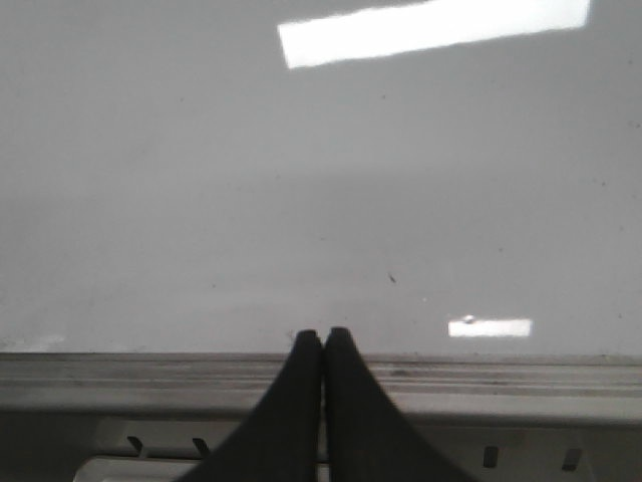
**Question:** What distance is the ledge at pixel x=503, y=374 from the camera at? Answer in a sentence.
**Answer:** The ledge at pixel x=503, y=374 lies at roughly 0.158 m from the camera.

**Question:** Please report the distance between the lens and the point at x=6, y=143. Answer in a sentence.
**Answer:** Looking through the camera, the point at x=6, y=143 is about 0.188 m away.

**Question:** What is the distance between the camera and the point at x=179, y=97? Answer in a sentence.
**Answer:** The distance from the camera to the point at x=179, y=97 is 0.181 m.

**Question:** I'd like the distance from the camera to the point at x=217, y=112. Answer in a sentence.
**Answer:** The camera sees the point at x=217, y=112 at a depth of 0.179 m.

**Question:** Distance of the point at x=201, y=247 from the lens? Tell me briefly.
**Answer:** The depth of the point at x=201, y=247 is 0.176 m.

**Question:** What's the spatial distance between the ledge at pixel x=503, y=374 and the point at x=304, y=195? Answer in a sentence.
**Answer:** The segment joining the ledge at pixel x=503, y=374 and the point at x=304, y=195 has a length of 0.088 m.

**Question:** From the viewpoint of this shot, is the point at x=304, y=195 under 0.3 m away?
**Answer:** yes

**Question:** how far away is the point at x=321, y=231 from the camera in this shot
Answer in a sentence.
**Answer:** The point at x=321, y=231 has a depth from the camera of 0.172 m.

